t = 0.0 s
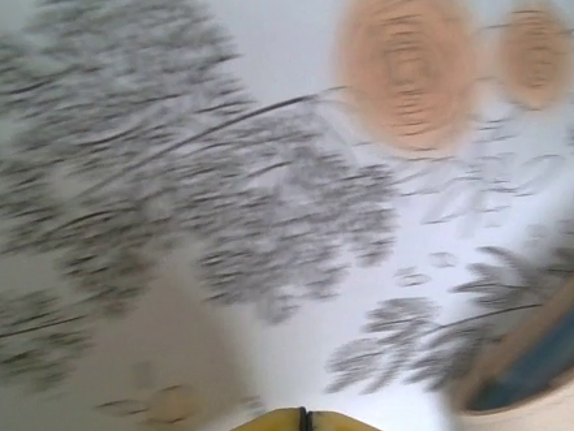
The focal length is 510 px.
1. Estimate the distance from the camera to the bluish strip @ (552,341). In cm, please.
That's 13.3 centimeters.
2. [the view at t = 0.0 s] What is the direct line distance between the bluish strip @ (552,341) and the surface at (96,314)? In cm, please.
They're about 11.6 centimeters apart.
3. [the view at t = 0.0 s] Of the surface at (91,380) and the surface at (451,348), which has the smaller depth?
The surface at (91,380) is closer to the camera.
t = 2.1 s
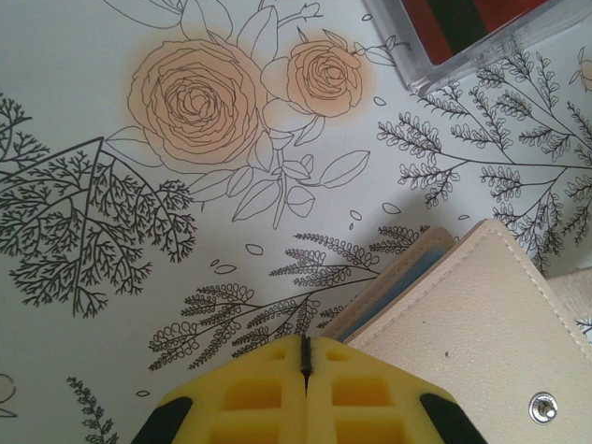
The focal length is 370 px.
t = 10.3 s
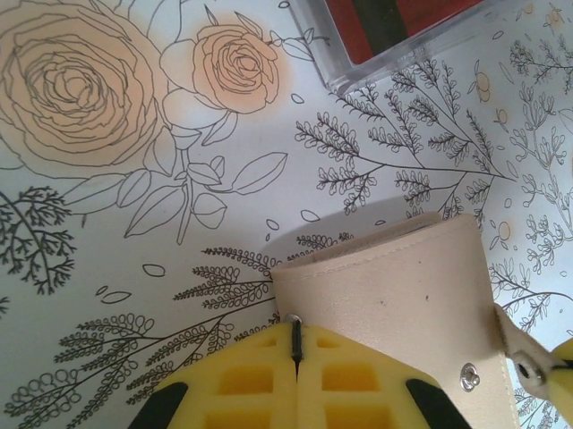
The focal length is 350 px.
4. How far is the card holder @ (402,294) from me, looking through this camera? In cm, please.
Maybe 10.2 centimeters.
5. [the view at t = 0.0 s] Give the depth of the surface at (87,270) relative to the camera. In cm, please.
Depth: 9.0 centimeters.
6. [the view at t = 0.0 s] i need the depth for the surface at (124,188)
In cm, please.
Close to 9.3 centimeters.
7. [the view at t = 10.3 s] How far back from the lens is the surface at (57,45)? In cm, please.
7.9 centimeters.
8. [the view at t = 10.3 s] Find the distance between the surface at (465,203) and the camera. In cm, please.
Close to 14.7 centimeters.
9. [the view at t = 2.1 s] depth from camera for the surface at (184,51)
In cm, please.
Close to 10.8 centimeters.
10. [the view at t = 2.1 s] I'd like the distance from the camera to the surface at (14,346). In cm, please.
The depth is 9.1 centimeters.
